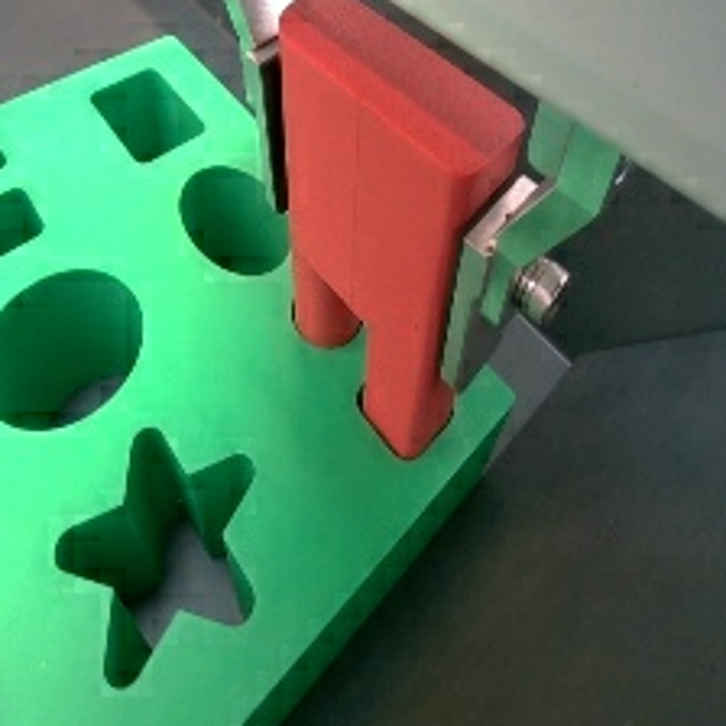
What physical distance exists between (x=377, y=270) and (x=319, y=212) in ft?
0.073

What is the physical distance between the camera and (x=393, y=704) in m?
0.150

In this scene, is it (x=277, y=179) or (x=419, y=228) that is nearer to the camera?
(x=419, y=228)

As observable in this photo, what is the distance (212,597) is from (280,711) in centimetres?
5.3

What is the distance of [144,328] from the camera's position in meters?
0.176

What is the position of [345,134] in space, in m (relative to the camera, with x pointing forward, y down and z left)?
(0.116, -0.040, 0.004)

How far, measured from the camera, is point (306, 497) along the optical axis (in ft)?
0.502

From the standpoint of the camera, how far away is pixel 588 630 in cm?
13.4

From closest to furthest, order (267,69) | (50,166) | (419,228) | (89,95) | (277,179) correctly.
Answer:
1. (419,228)
2. (267,69)
3. (277,179)
4. (50,166)
5. (89,95)

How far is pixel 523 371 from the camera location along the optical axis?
0.248 metres

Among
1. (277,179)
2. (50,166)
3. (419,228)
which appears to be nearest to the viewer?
(419,228)

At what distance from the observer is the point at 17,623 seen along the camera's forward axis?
129 millimetres

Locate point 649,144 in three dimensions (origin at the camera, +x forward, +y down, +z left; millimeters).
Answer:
(69, -22, -39)

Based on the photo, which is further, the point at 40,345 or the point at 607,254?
the point at 607,254

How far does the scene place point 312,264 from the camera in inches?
6.07

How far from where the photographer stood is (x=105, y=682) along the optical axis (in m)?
0.125

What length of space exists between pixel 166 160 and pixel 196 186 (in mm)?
15

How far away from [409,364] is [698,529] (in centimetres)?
8.6

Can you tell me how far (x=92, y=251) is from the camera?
0.190m

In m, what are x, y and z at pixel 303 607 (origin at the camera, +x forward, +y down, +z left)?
(0.138, 0.050, 0.016)

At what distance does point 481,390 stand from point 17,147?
0.209 metres

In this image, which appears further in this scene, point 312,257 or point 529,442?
point 529,442

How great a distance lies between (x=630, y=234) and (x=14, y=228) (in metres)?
0.263
